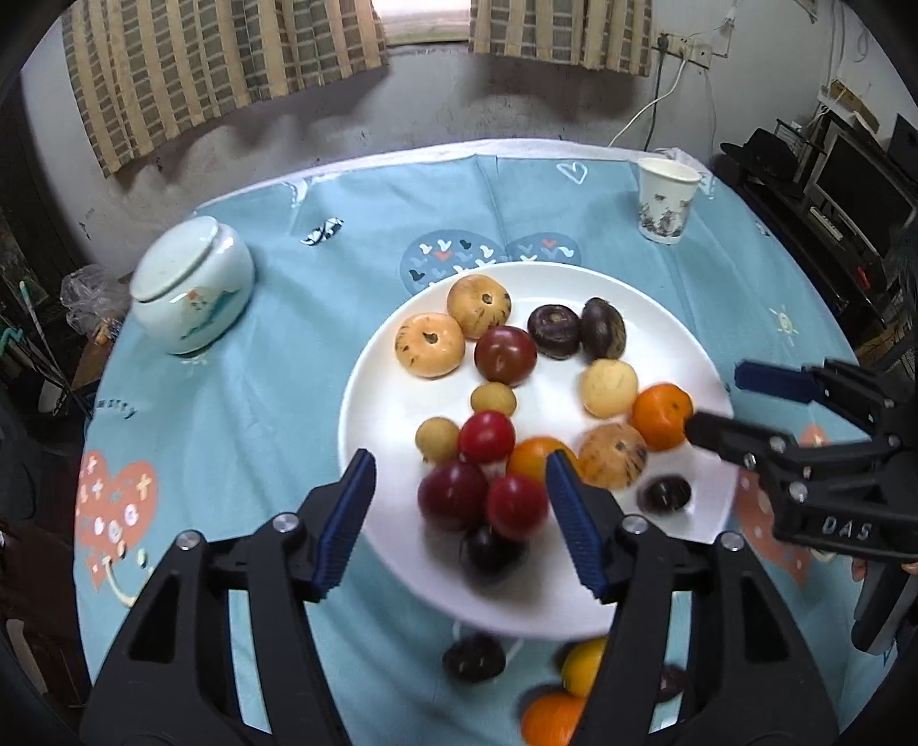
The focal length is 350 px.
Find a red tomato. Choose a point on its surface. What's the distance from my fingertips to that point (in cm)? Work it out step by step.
Where the fingertips would meet: pixel (458, 456), depth ≈ 13.1 cm
Red tomato: pixel (486, 436), depth ≈ 17.9 cm
Ahead = object depth - fingertip depth = 17.9 - 13.1 = 4.8 cm
Right of the fingertips ≈ 1.4 cm
Down from the fingertips ≈ 0.3 cm
Total distance = √(ahead² + right² + down²) = √(4.8² + 1.4² + 0.3²) = 5.0 cm
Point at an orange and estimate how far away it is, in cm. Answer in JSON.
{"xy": [661, 410], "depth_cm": 18.4}
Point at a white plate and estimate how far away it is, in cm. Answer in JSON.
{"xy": [543, 602], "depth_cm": 15.1}
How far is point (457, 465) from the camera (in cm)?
17.1
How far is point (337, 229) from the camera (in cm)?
33.7
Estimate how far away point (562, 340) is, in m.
0.233
